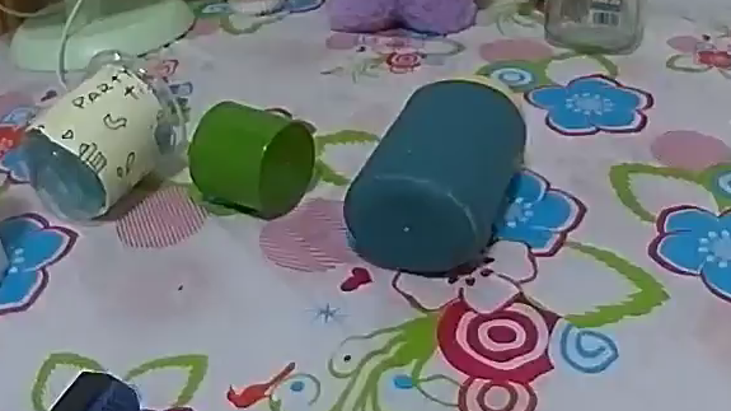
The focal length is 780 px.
To slide the green cup toward the centre of the photo, which side of it should I push, left or right?
a. right
b. left
Answer:
b.
Is the green cup less or more of a hazard to an arm working on the right side of the view than to one on the left?
a. less
b. more
Answer:
a.
